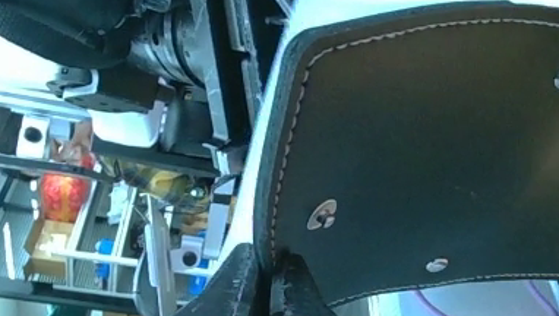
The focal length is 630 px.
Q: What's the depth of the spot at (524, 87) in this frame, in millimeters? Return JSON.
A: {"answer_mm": 142}
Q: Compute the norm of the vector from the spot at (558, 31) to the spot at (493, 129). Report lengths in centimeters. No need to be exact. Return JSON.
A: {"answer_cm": 3}
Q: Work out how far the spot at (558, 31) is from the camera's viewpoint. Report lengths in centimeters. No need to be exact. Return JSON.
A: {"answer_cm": 14}
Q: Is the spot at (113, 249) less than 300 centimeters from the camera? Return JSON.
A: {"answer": false}
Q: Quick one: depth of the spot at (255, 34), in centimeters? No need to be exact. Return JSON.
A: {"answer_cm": 22}
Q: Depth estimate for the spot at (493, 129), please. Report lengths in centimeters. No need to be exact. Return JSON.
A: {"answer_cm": 15}
